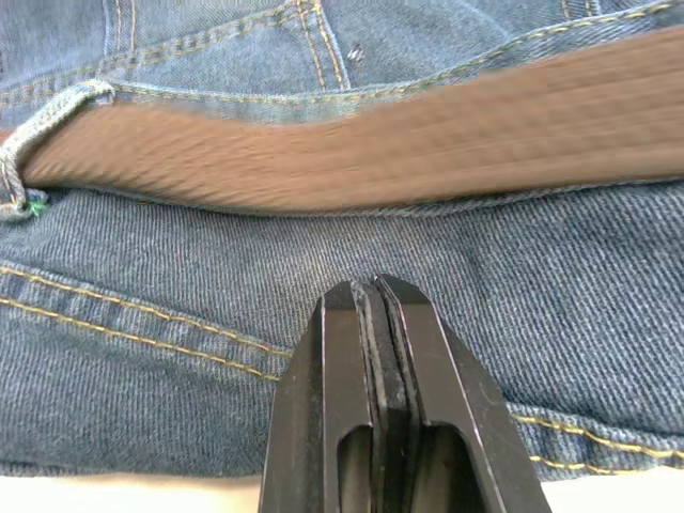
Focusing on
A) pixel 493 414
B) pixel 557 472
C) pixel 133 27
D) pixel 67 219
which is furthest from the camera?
pixel 133 27

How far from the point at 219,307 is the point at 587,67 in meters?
0.105

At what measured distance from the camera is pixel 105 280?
0.107 metres

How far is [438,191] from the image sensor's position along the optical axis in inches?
3.89

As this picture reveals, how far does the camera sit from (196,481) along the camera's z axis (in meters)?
0.097

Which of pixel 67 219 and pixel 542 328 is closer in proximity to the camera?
pixel 542 328

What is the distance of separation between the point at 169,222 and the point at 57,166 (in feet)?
0.124

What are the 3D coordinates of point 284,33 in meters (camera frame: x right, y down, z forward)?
(-0.019, -0.076, 0.143)

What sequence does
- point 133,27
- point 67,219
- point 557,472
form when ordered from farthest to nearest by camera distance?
point 133,27 > point 67,219 > point 557,472

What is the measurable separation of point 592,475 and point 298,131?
104 mm

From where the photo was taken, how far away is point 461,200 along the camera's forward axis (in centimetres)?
10.1

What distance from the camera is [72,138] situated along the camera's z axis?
0.122m

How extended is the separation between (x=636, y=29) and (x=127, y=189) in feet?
0.466

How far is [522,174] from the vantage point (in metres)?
0.092

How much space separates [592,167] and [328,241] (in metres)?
0.062

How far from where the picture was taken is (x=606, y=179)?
3.48 inches

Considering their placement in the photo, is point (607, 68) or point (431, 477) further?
point (607, 68)

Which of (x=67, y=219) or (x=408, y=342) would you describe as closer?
(x=408, y=342)

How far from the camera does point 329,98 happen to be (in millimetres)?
123

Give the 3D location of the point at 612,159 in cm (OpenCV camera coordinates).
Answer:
(5.8, -2.0, 8.8)

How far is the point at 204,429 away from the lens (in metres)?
0.095

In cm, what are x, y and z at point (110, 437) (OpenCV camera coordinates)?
(-5.3, 4.2, 9.4)

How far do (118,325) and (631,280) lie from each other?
0.117 meters
